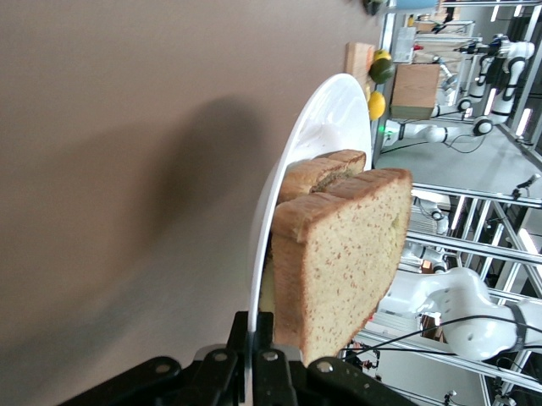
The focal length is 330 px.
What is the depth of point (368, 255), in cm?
20.4
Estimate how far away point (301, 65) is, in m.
0.41
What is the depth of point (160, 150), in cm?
19.2
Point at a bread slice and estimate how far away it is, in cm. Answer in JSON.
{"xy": [337, 238], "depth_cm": 16.5}
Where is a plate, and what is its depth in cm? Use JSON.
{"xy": [332, 123], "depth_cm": 23.2}
